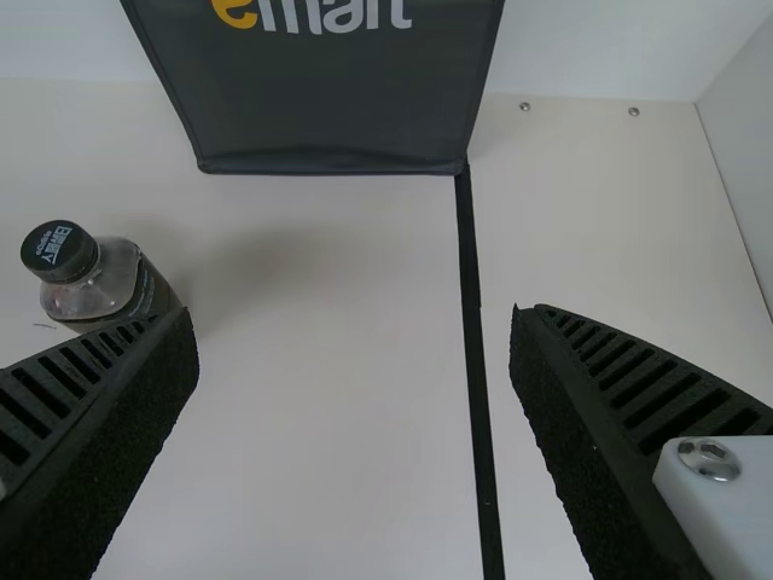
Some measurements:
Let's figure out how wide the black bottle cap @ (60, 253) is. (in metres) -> Close to 0.042 metres.
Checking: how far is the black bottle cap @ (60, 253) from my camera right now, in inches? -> Roughly 11.7 inches.
